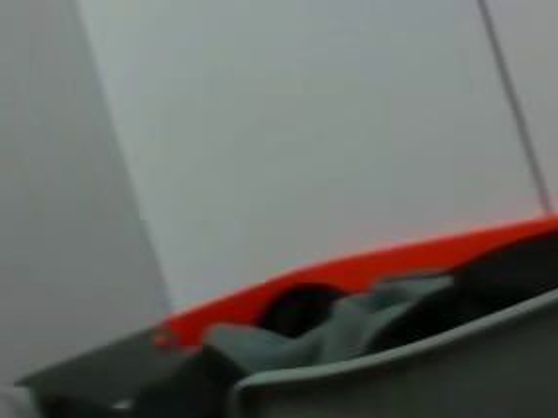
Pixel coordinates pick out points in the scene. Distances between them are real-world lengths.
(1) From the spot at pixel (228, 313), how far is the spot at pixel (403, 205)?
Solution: Approximately 12.8 cm
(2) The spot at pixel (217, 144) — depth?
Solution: Approximately 90.0 cm
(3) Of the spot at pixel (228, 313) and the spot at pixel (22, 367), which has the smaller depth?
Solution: The spot at pixel (228, 313)
